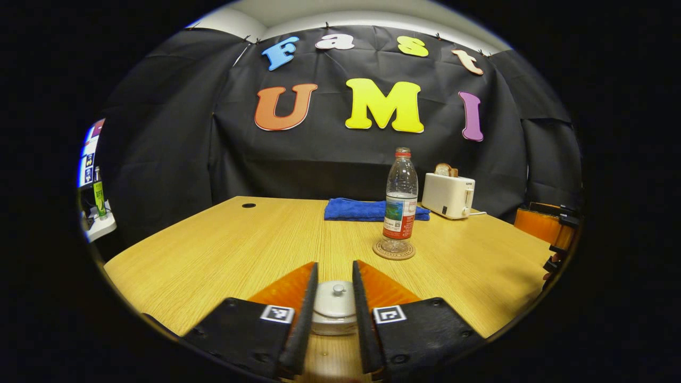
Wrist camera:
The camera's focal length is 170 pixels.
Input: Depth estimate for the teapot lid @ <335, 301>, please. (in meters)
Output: ~0.091 meters.
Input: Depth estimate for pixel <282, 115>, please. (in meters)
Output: ~0.623 meters.
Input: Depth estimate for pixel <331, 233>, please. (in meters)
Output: ~0.380 meters.
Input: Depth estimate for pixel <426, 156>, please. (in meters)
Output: ~0.608 meters.
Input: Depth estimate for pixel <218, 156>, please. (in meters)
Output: ~0.640 meters.
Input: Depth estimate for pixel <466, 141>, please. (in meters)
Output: ~0.567 meters.
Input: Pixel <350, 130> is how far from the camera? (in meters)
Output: ~0.614 meters.
